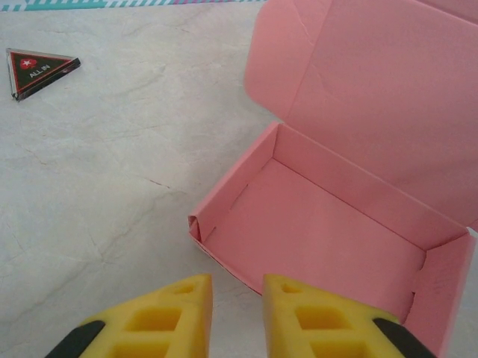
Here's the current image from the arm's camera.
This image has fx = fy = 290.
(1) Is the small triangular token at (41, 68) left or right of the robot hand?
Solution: left
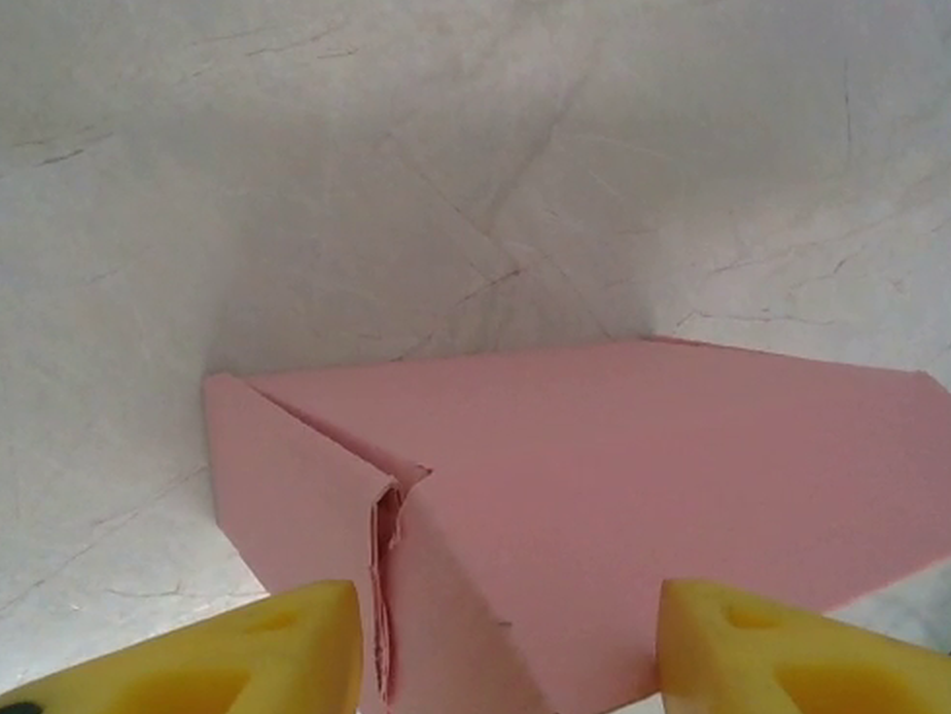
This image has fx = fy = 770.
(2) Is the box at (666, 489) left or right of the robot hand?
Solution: right
